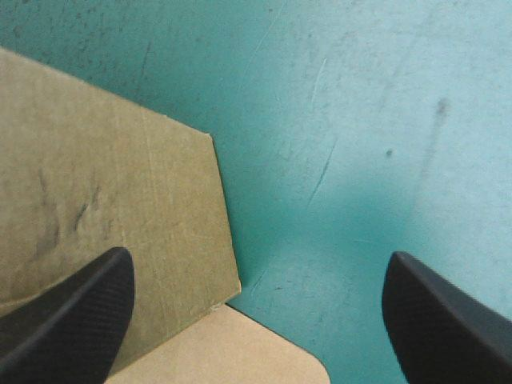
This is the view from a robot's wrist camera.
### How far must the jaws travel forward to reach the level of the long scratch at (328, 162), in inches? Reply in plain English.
Still 4.9 in.

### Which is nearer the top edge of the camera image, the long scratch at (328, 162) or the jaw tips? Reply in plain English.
The long scratch at (328, 162) is closer to the top edge than the jaw tips.

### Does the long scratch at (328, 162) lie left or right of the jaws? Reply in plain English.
My answer: right.

